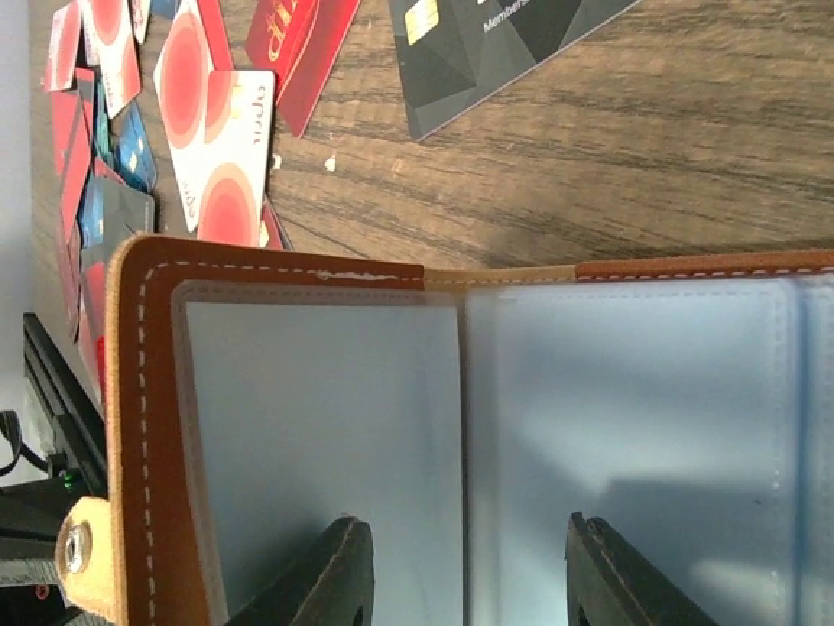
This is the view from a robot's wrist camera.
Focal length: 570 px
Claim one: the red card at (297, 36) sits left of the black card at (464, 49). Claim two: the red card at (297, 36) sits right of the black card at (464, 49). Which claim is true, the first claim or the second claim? the first claim
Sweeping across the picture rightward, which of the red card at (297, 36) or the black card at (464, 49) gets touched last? the black card
